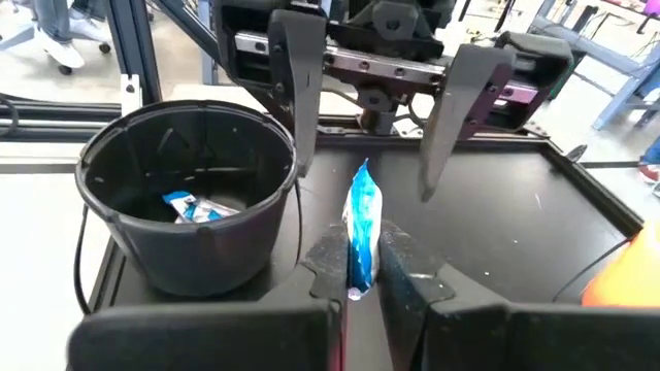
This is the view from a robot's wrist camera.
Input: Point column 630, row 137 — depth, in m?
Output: about 2.81 m
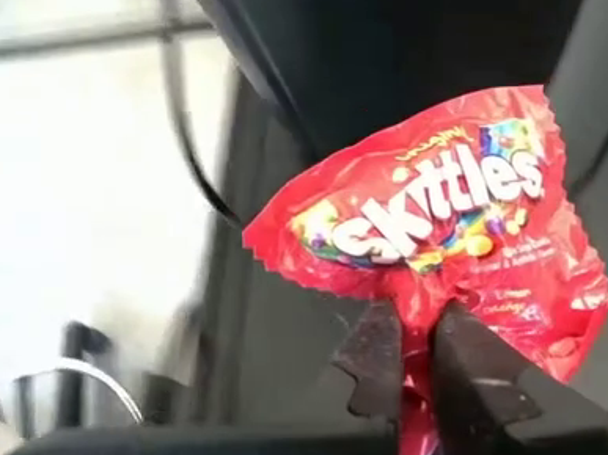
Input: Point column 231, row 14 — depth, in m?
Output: about 0.17 m
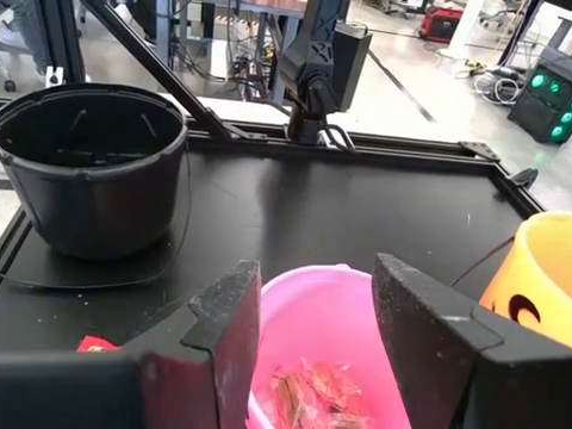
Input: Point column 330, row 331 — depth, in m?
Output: about 0.33 m
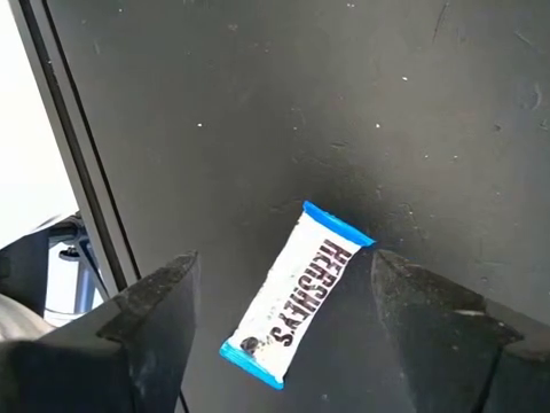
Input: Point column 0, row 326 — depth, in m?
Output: about 0.41 m
